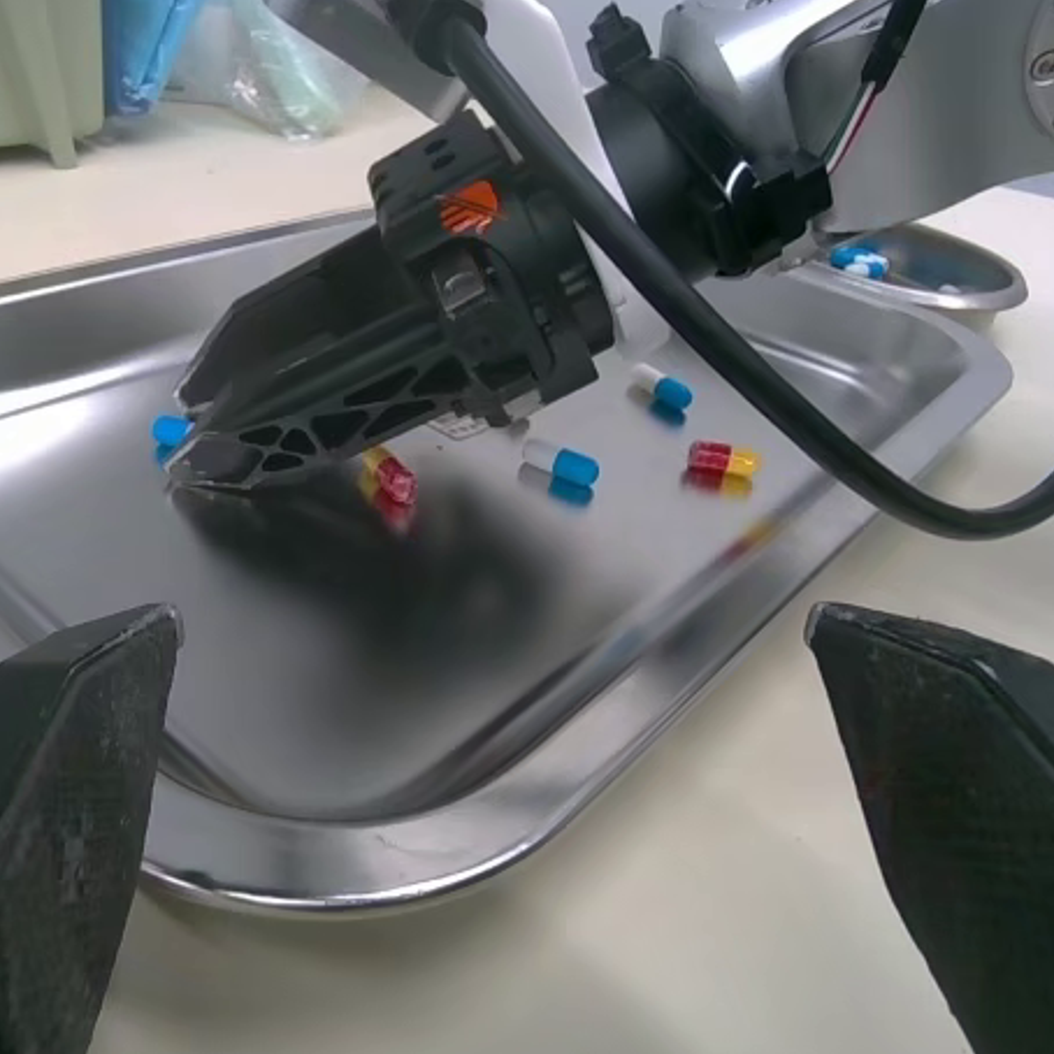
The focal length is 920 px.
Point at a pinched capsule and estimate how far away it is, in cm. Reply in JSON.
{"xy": [713, 458], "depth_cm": 24.1}
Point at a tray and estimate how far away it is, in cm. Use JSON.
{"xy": [405, 702], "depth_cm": 16.2}
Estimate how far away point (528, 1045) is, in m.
0.110
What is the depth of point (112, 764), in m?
0.080
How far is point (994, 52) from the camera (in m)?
0.165
